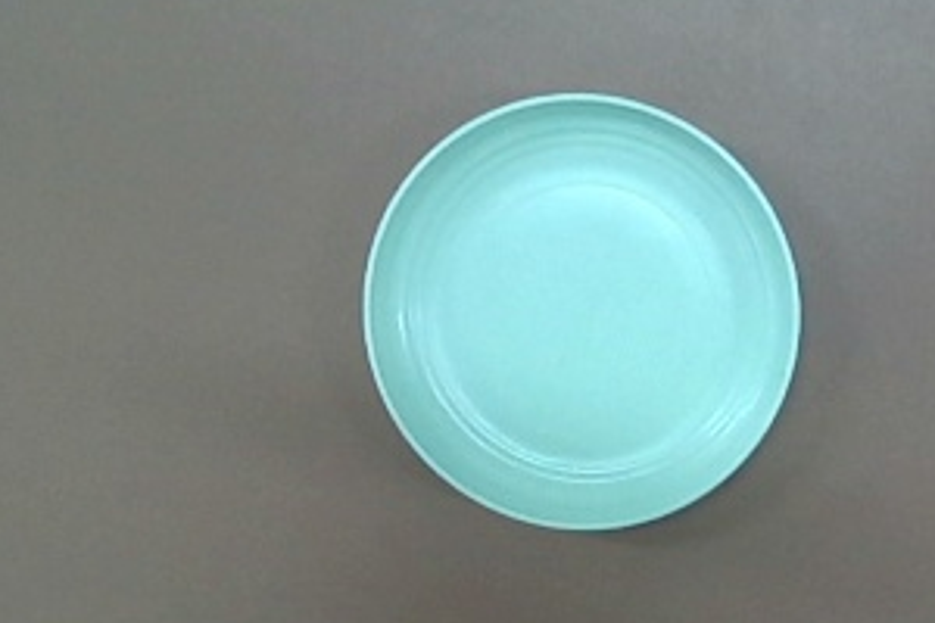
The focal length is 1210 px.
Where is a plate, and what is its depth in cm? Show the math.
Pixel: (584, 300)
Endpoints: (366, 311), (799, 311)
Apparent span = 799 - 366 = 433 px
True span ≈ 19.6 cm
Depth = focal length × true span / apparent span = 1210 × 19.6 / 433 = 54.8 cm
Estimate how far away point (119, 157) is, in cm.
56.6
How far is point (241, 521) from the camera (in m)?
0.599
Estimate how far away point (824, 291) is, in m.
0.560
